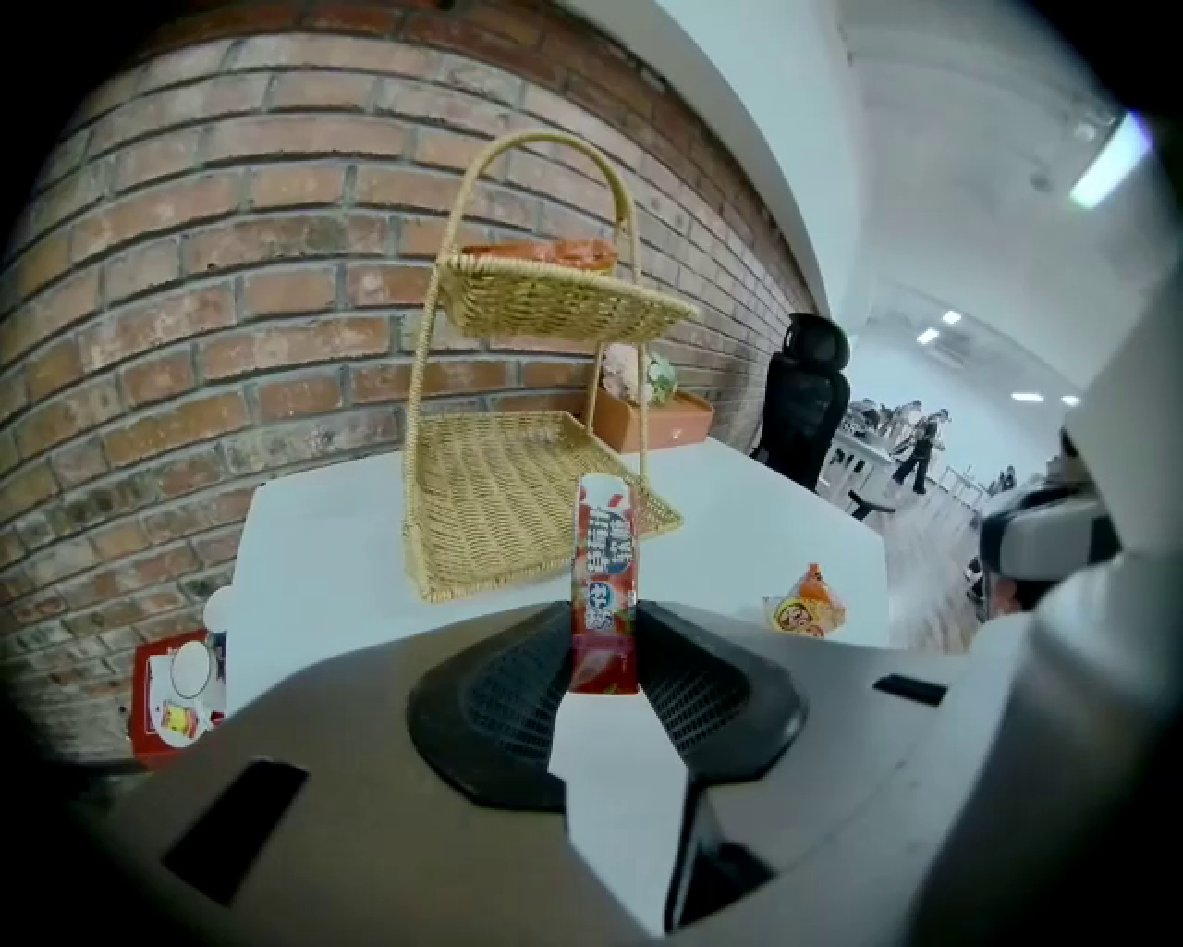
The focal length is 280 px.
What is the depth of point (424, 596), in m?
0.137
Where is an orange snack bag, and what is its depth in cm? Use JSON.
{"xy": [808, 605], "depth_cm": 18.5}
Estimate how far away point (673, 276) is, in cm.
54.1
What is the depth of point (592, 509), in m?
0.118
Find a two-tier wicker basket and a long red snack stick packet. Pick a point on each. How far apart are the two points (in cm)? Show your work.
Two-tier wicker basket: at (527, 487), depth ≈ 30.4 cm
Long red snack stick packet: at (605, 579), depth ≈ 10.5 cm
Gap in the image plane ≈ 8.3 cm
Depth gap = 30.4 - 10.5 = 19.9 cm
Straight-line distance = √(gap in the image plane² + depth gap²) = √(8.3² + 19.9²) = 21.6 cm
